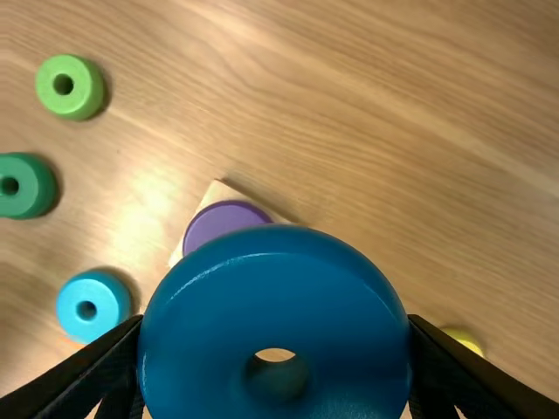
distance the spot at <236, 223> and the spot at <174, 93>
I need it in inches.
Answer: 5.1
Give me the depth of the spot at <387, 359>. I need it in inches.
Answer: 3.0
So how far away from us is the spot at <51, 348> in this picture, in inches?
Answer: 12.4
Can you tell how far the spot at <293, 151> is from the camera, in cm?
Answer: 29.0
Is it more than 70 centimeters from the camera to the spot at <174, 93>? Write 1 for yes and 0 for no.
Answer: 0
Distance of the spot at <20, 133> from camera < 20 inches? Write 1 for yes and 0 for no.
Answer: 1
